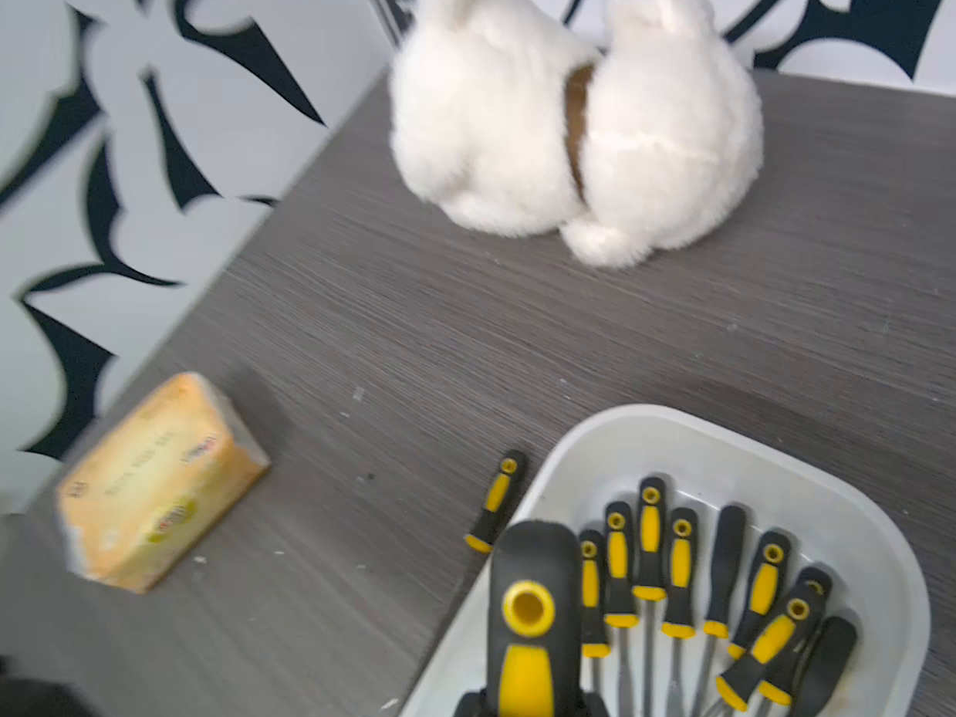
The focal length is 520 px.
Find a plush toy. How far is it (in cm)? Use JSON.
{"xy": [545, 133], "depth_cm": 30.8}
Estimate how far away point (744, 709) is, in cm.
23.4
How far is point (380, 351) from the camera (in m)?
0.41
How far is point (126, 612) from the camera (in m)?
0.39
